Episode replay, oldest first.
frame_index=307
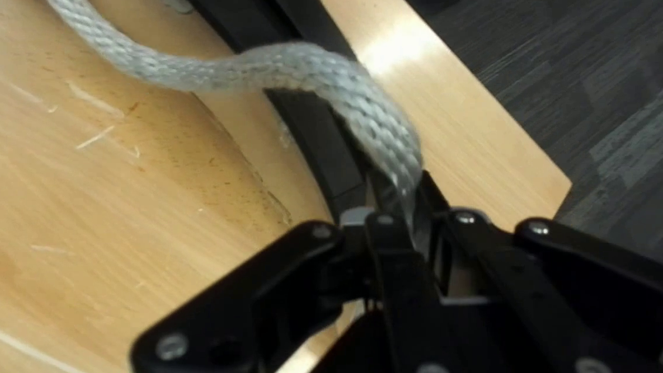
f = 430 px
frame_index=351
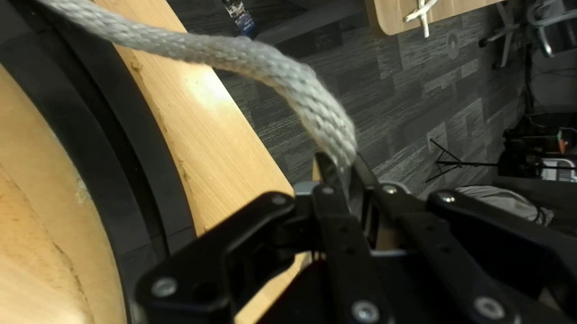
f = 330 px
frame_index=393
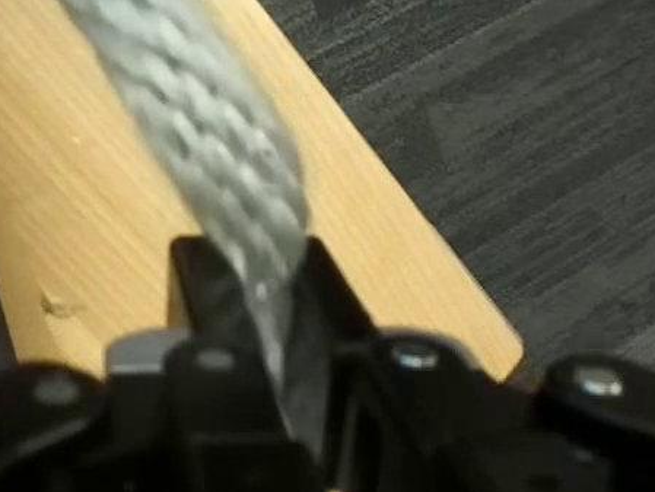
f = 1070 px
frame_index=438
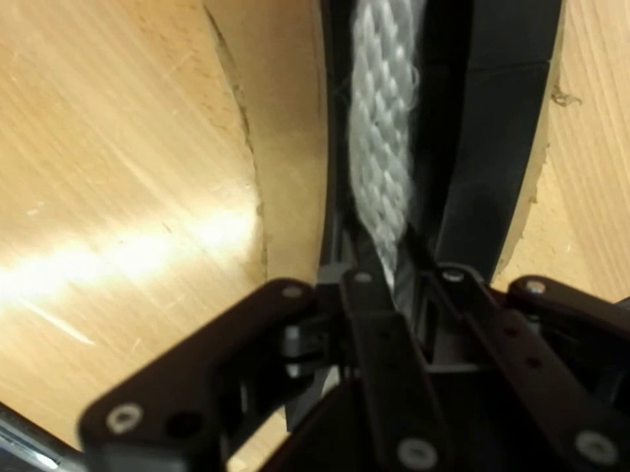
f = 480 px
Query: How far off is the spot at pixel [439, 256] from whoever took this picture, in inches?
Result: ~6.8 inches
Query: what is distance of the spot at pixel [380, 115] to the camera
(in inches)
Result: ~5.6 inches
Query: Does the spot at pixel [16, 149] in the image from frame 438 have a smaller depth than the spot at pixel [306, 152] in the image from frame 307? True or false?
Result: true
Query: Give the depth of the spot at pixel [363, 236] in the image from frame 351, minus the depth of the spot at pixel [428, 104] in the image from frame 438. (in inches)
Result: -1.9 inches
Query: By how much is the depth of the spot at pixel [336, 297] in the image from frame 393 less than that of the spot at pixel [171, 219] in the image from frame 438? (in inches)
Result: 3.2 inches
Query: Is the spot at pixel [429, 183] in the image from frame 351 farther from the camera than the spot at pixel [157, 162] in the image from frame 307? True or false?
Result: true
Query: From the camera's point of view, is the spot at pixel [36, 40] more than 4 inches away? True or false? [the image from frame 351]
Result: true
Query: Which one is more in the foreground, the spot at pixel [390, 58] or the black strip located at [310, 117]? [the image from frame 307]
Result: the black strip located at [310, 117]
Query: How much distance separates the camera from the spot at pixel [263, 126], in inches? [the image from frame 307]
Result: ~11.5 inches
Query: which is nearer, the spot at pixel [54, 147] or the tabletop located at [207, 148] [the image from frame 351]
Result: the spot at pixel [54, 147]
